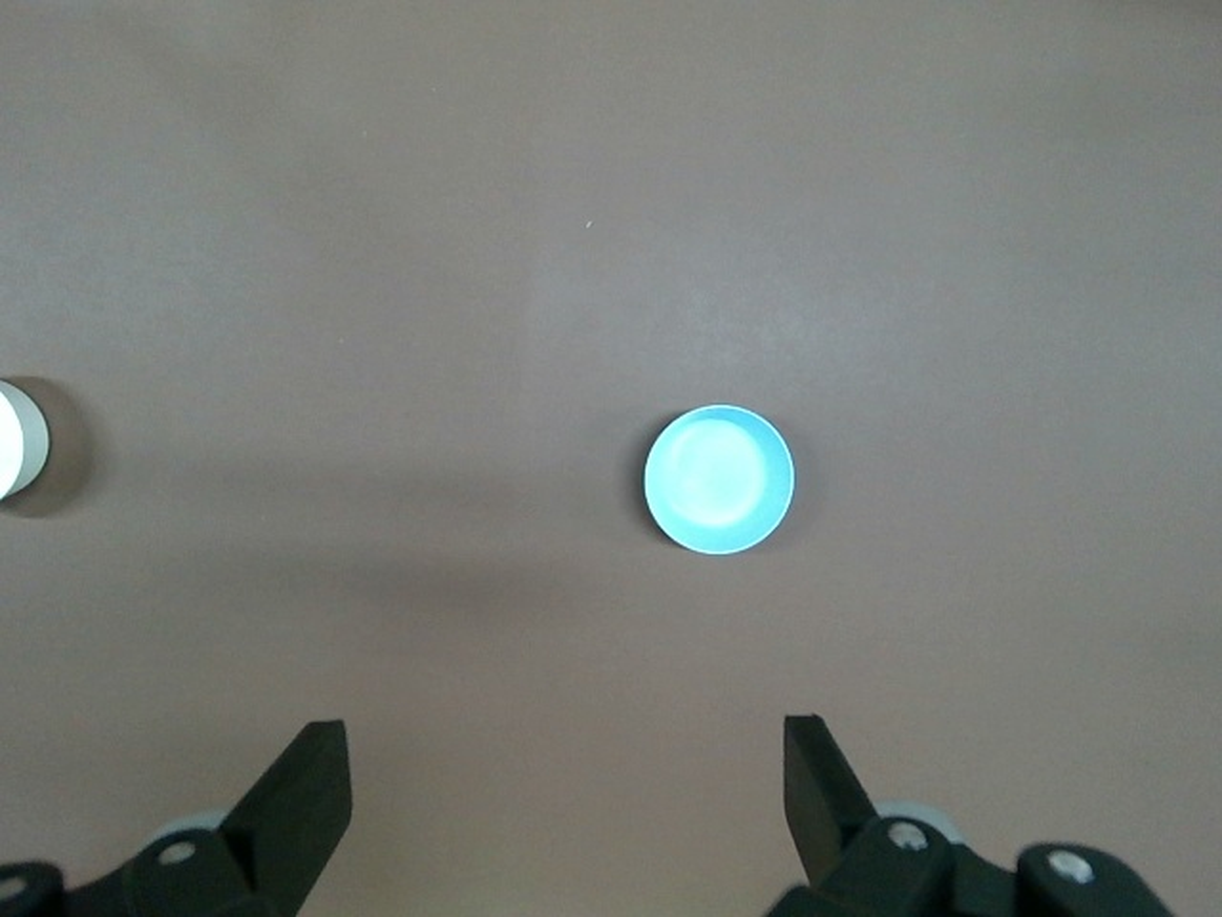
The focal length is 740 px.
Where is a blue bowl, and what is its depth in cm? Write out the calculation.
Pixel: (718, 467)
Edges: (644, 479), (793, 479)
Size in pixels = 793 - 644 = 149 px
True size ≈ 12.2 cm
Distance from the camera = focal length · true size / size in pixels = 740 · 12.2 / 149 = 60.6 cm
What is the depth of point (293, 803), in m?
0.12
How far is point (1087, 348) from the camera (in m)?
0.63
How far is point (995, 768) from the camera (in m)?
0.67
